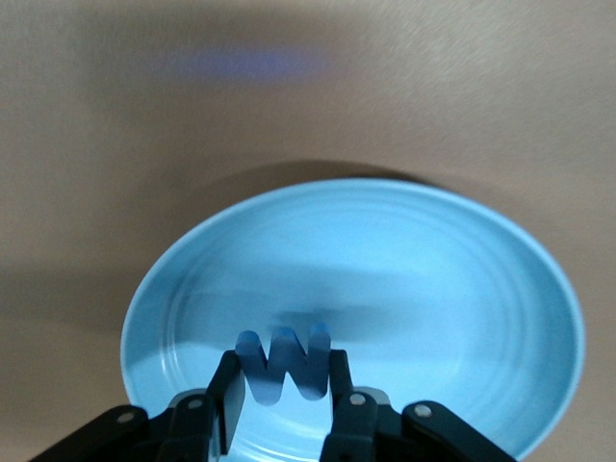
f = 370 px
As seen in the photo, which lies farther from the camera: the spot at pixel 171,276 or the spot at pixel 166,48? the spot at pixel 171,276
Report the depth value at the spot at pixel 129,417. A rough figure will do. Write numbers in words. one hundred six millimetres
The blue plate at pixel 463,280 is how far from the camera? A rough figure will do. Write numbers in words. one hundred sixty-three millimetres
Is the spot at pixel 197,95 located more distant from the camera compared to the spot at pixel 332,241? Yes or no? no
